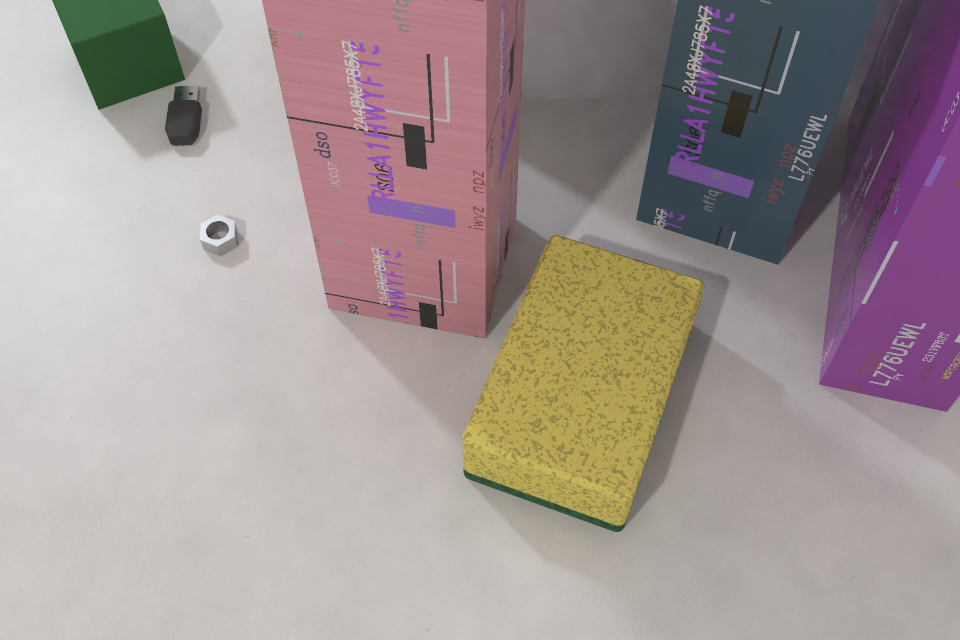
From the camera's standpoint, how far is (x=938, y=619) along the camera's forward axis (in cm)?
45.5

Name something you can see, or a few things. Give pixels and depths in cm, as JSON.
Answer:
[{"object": "USB stick", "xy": [184, 116], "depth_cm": 57.7}, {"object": "cube", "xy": [120, 47], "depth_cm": 56.8}]

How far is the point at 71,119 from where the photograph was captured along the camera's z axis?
59.0 cm

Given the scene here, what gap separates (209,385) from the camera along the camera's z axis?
51.0 cm

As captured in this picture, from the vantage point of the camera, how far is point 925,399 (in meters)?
0.497

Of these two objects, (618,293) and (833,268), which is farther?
(833,268)

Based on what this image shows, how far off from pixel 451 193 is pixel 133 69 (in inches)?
9.21

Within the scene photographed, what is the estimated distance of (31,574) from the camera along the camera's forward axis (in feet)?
1.526

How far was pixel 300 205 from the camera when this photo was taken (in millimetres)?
561

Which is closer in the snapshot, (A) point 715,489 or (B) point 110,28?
(A) point 715,489

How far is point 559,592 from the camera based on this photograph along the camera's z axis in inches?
18.14

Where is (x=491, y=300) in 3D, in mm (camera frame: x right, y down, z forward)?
(5, -9, 516)

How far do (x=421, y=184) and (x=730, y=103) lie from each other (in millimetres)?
134

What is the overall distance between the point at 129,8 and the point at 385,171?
214 millimetres

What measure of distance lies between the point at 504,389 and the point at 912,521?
177mm

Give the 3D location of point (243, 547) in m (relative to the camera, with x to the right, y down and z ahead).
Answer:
(-0.096, 0.093, 0.471)

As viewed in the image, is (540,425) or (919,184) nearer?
(919,184)

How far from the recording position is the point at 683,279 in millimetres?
494
